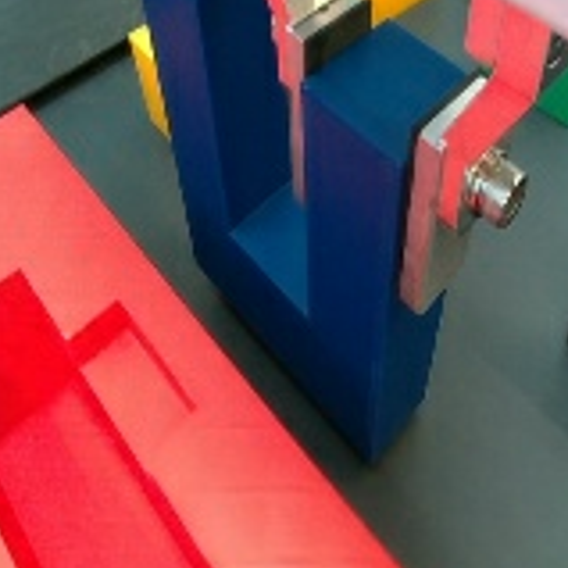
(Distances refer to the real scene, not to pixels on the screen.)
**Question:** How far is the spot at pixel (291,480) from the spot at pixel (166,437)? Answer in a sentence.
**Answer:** That's roughly 4.0 cm.

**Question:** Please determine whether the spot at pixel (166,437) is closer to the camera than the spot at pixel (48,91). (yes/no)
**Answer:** yes

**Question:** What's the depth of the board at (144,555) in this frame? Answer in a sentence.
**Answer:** I'd say 17.5 cm.

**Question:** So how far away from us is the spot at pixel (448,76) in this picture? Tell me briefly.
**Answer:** Roughly 13.4 cm.

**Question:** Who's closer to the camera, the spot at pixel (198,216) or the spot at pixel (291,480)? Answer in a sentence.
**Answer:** The spot at pixel (291,480) is closer.

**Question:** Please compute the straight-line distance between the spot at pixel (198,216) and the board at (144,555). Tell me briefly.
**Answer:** About 9.7 cm apart.

